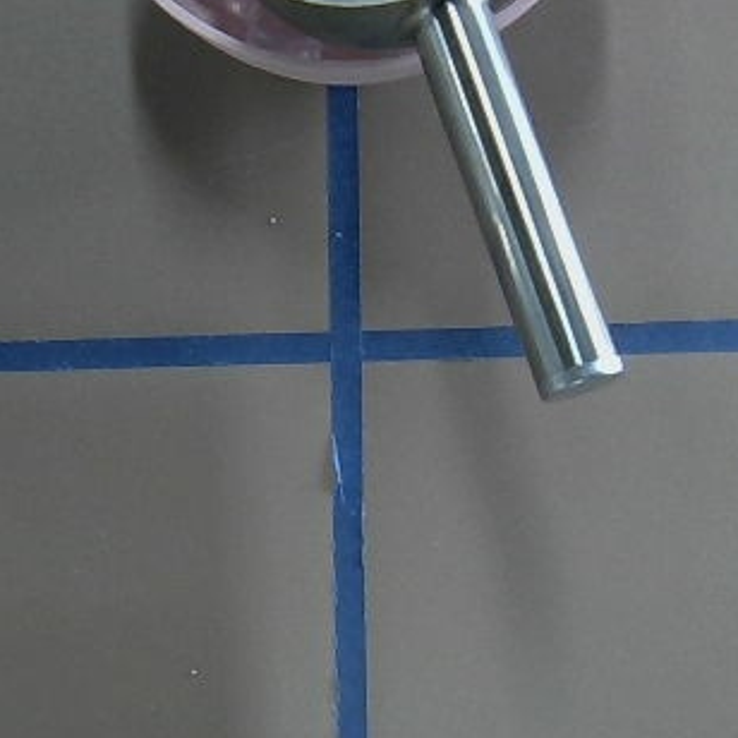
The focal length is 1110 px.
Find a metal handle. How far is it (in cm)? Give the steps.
Location: (513, 195)
Edge pixels: (475, 206), (549, 179)
Span in the image = √((549 - 475)² + (206 - 179)²) = 79 px
True span ≈ 1.7 cm
Distance from the camera = focal length × true span / span in the image = 1110 × 1.7 / 79 = 23.9 cm
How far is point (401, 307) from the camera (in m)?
0.353
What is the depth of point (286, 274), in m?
0.355
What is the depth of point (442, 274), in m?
0.352
